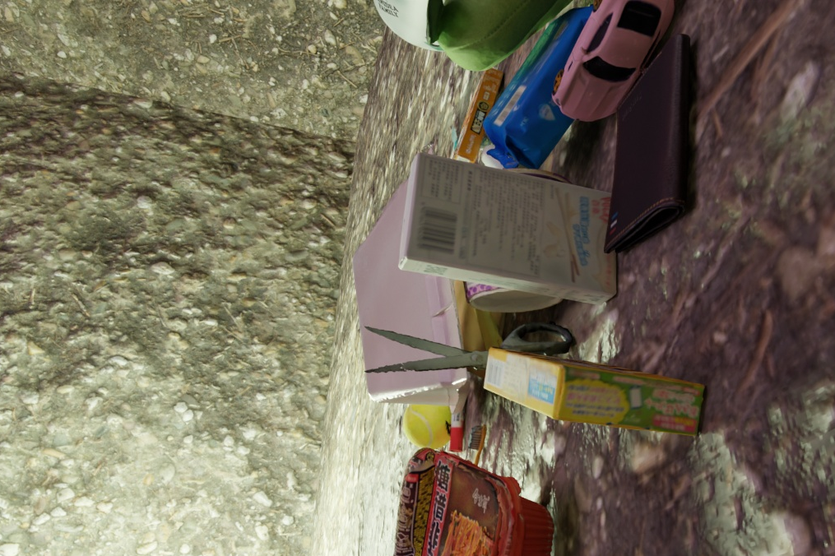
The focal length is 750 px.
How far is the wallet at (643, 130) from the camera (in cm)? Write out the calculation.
Edges: (665, 44), (647, 237)
Physical span ≈ 13.2 cm
Span in pixels = sqrt((665 - 647)^2 + (237 - 44)^2) = 194 px
Depth = focal length * physical span / span in pixels = 750 * 13.2 / 194 = 51.0 cm
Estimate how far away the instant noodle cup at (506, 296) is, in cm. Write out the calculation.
Edges: (519, 168), (512, 313)
Physical span ≈ 12.3 cm
Span in pixels = sqrt((519 - 512)^2 + (313 - 168)^2) = 145 px
Depth = focal length * physical span / span in pixels = 750 * 12.3 / 145 = 63.6 cm
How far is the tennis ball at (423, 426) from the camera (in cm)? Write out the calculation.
Edges: (401, 426), (449, 426)
Physical span ≈ 5.8 cm
Span in pixels = 449 - 401 = 48 px
Depth = focal length * physical span / span in pixels = 750 * 5.8 / 48 = 90.6 cm
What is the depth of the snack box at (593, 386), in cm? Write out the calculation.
Edges: (484, 377), (701, 411)
Physical span ≈ 13.7 cm
Span in pixels = sqrt((701 - 484)^2 + (411 - 377)^2) = 220 px
Depth = focal length * physical span / span in pixels = 750 * 13.7 / 220 = 46.7 cm
